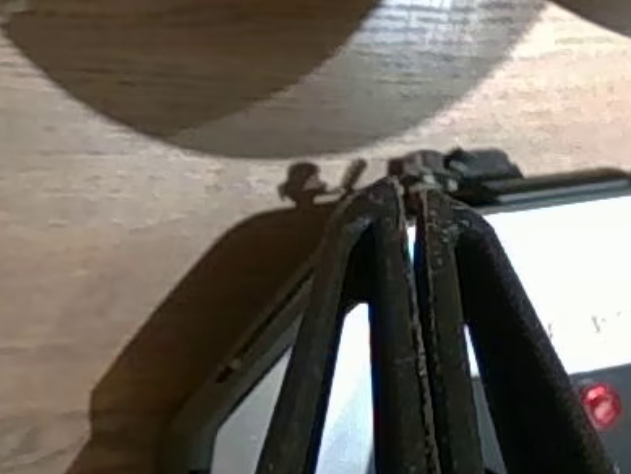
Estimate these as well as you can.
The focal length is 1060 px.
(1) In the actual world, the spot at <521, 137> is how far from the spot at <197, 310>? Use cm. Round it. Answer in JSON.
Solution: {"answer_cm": 30}
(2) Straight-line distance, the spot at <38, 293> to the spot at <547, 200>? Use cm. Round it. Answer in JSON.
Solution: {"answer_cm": 39}
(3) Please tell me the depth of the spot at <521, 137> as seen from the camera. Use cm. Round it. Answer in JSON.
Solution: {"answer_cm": 85}
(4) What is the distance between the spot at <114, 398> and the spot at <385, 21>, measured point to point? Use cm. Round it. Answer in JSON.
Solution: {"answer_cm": 35}
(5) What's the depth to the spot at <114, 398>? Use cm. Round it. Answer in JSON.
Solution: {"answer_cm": 80}
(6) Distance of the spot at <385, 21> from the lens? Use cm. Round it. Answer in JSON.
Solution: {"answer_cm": 81}
